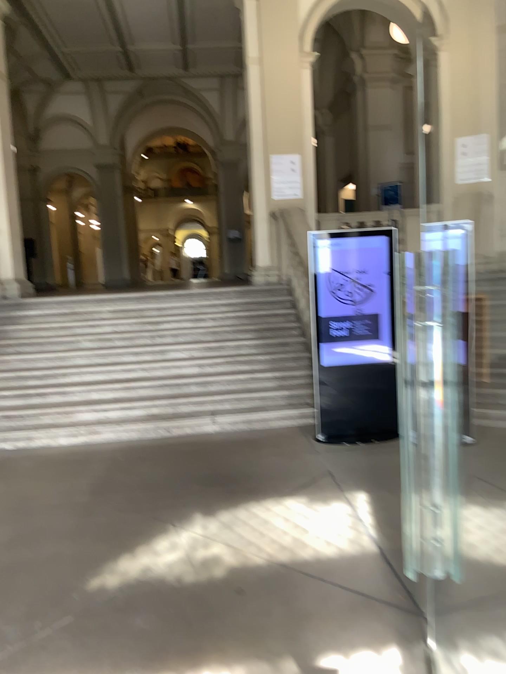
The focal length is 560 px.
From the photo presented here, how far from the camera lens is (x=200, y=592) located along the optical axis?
268 cm

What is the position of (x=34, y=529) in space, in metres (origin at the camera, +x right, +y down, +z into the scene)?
(-1.35, 1.24, 3.48)

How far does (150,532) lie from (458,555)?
1726 millimetres

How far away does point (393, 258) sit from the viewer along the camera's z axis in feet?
16.0

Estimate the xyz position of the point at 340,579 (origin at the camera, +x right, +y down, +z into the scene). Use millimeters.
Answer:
(426, 1209, 2723)

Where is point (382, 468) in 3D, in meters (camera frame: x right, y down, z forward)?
(0.96, 1.02, 4.14)

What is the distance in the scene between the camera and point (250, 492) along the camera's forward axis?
12.7 feet

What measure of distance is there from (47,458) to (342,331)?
2.76 meters

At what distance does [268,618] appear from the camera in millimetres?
2436

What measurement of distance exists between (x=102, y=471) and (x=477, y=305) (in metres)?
3.29

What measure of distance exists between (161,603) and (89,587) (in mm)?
409

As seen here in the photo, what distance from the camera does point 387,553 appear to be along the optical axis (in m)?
2.93

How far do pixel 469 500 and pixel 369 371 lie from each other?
153 cm

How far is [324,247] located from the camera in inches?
193

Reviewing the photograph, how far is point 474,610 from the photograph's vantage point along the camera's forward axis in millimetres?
2436

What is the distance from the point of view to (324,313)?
4930 mm

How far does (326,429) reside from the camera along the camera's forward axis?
4.88 meters

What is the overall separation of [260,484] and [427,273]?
2514mm
